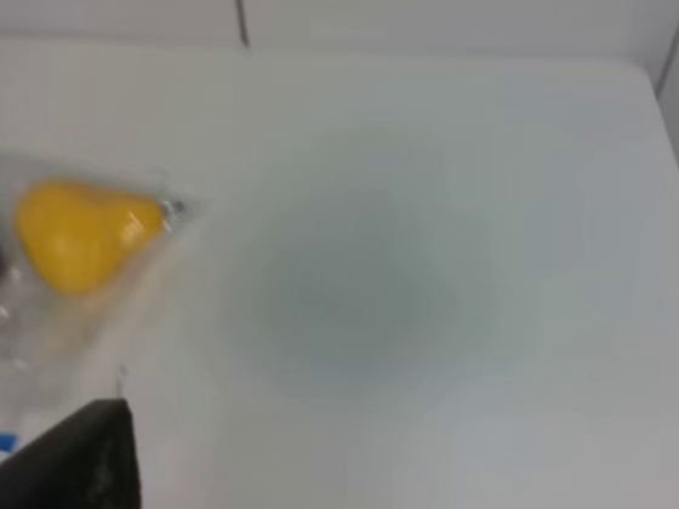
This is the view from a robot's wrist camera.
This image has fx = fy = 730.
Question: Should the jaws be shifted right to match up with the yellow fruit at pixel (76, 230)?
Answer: No

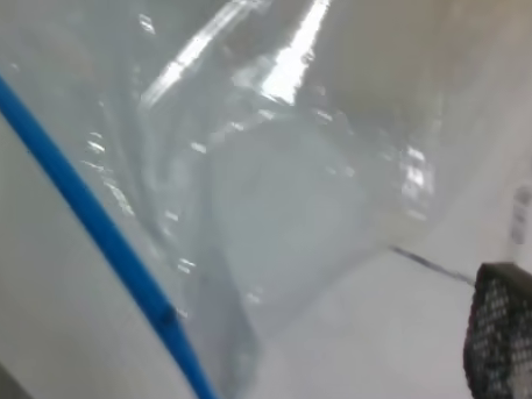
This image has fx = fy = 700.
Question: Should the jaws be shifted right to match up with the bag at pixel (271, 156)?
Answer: Yes

